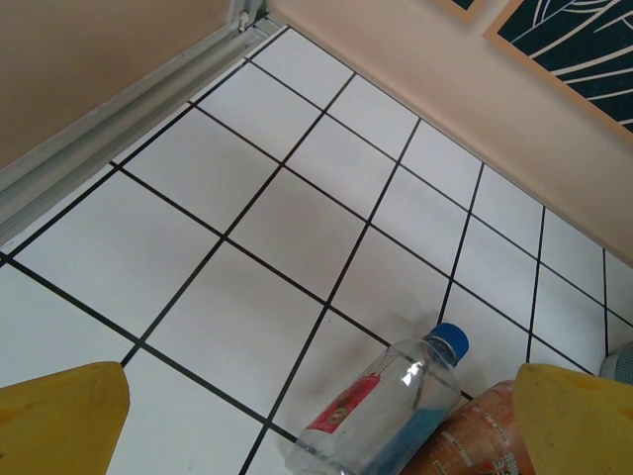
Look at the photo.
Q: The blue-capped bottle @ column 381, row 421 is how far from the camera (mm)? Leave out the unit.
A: 248
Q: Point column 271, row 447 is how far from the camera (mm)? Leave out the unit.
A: 254
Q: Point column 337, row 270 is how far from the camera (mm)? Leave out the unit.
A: 339
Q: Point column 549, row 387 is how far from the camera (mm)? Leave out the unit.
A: 81
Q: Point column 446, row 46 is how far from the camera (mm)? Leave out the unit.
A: 463
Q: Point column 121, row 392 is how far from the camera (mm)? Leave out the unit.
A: 92
